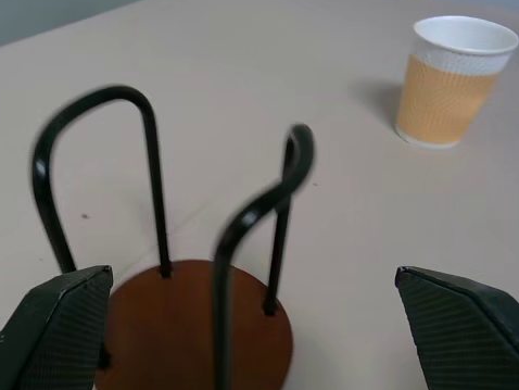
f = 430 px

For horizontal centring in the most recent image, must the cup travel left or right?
Left
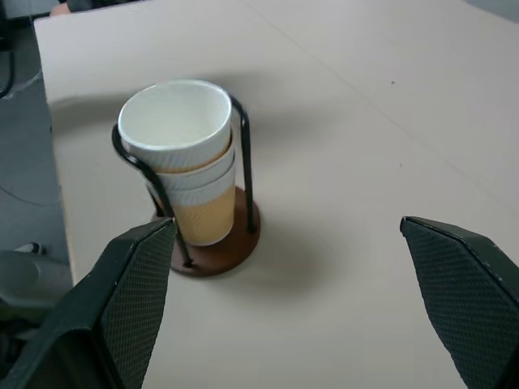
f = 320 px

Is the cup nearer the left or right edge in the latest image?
Left
